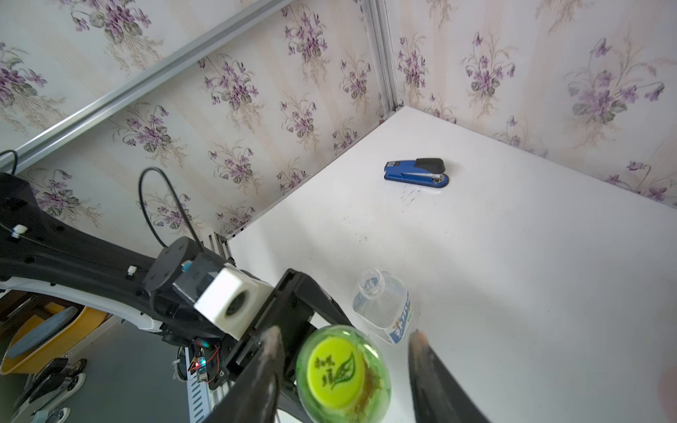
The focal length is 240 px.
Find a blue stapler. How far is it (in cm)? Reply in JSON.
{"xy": [421, 171], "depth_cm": 55.4}
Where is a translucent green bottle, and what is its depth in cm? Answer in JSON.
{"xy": [342, 371], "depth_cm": 11.6}
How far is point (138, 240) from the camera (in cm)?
64.4
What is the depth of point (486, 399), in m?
0.325
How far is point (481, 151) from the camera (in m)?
0.585
